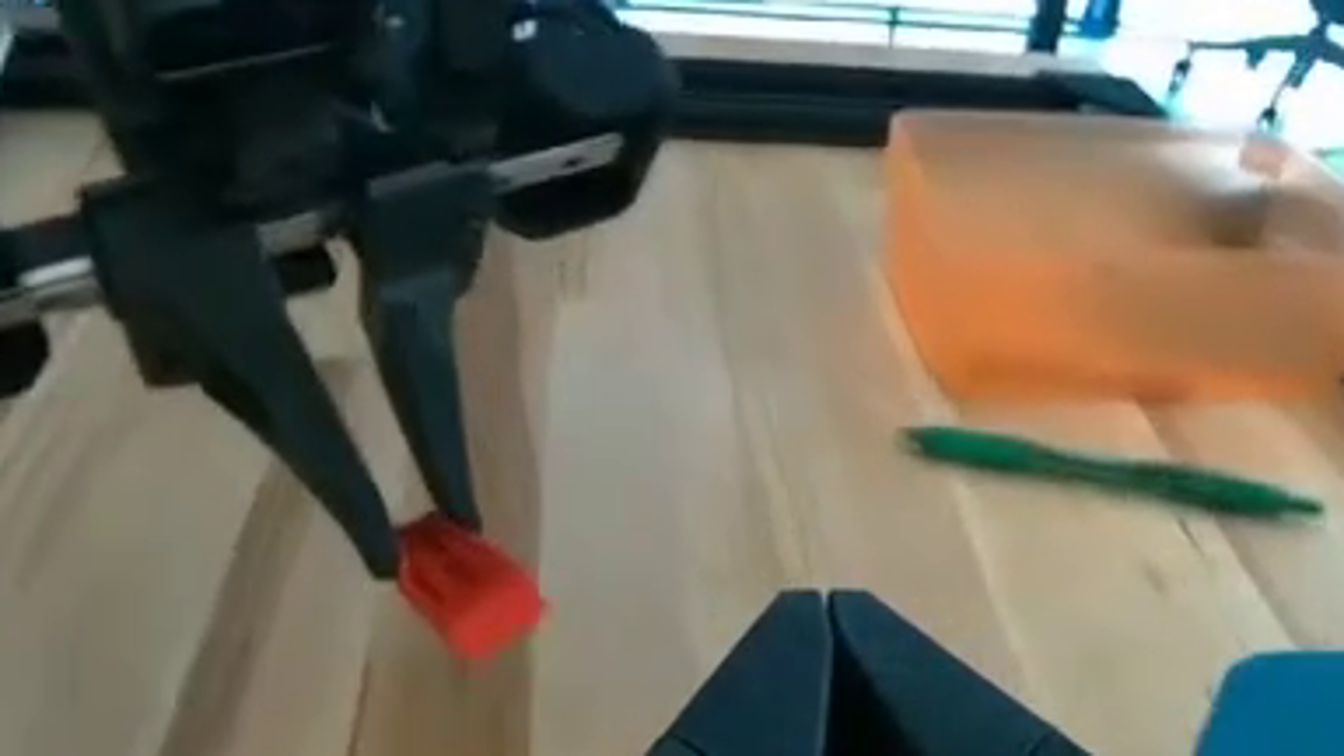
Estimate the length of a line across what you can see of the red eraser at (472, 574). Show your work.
Actual size ≈ 1.9 cm
Opposite edges: (428, 619), (497, 550)
Size in pixels = sqrt((497 - 428)^2 + (619 - 550)^2) = 98 px
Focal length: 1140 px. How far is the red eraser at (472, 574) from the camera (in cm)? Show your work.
Distance = focal length * actual size / size in pixels = 1140 * 1.9 / 98 = 22.1 cm
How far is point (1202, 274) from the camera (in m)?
0.40
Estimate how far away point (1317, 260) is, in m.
0.40
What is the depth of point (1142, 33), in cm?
340.2
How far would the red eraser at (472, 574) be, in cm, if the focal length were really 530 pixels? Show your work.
Distance = focal length * actual size / size in pixels = 530 * 1.9 / 98 = 10.3 cm
